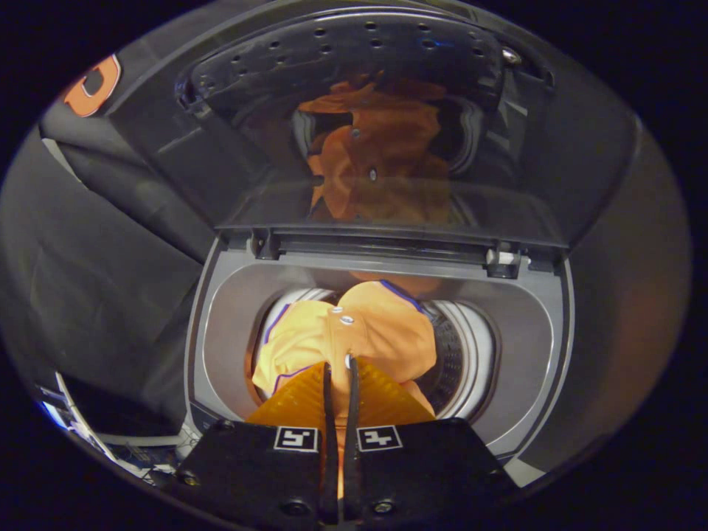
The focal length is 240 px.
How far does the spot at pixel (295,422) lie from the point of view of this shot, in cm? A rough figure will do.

8

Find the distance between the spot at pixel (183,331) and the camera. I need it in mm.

948

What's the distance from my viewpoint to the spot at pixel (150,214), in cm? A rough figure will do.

61

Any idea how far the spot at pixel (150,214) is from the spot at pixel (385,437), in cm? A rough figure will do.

97

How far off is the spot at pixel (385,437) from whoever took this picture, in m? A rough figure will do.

0.06

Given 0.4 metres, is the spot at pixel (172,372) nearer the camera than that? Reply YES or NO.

NO

